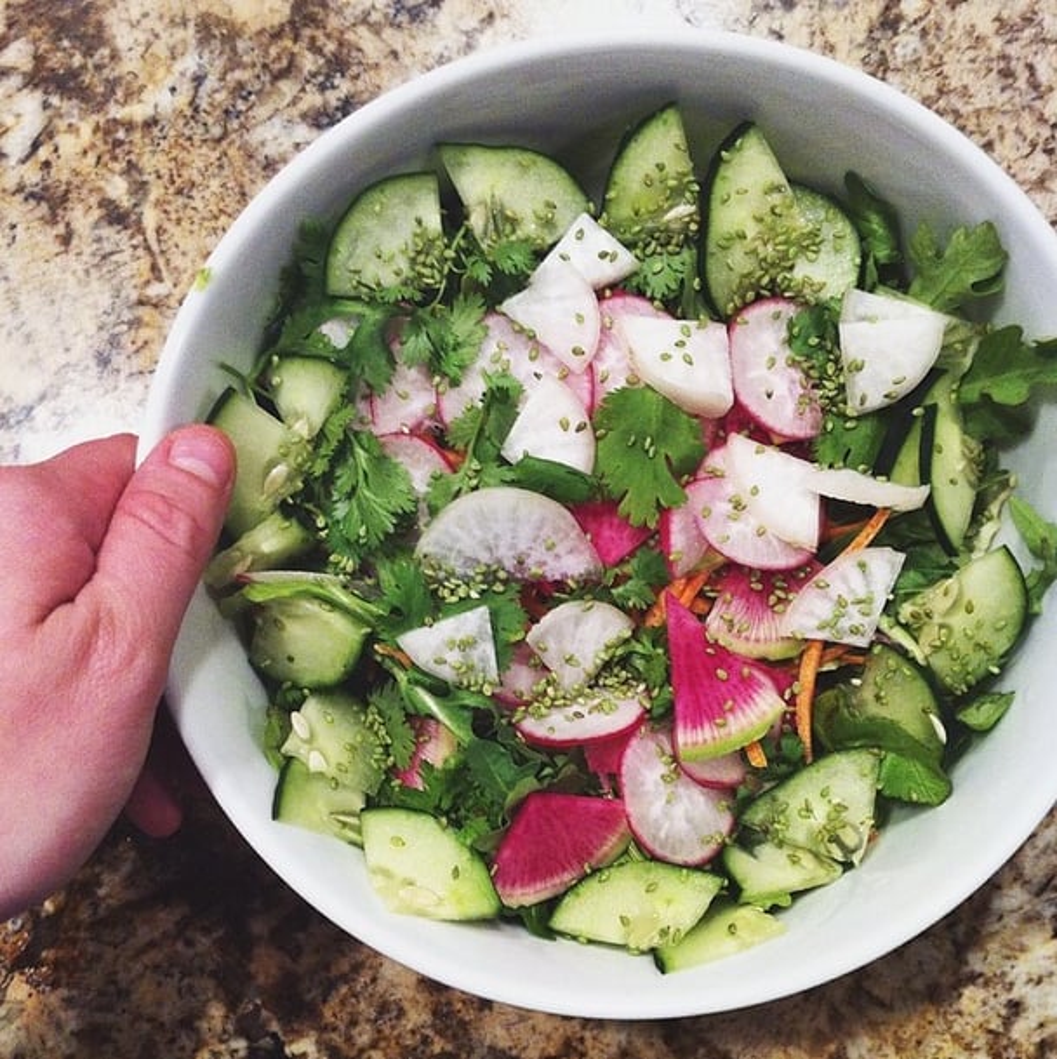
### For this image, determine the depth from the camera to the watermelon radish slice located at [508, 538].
approx. 48.3 centimetres

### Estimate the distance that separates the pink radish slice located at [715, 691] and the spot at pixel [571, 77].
approx. 15.1 centimetres

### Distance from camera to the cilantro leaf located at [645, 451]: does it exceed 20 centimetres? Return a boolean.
true

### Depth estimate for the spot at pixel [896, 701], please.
approx. 49.4 centimetres

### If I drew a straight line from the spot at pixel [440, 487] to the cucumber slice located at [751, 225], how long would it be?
approx. 10.1 centimetres

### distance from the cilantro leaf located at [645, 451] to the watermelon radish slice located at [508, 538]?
approx. 4.0 centimetres

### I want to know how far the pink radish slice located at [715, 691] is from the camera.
approx. 48.6 centimetres

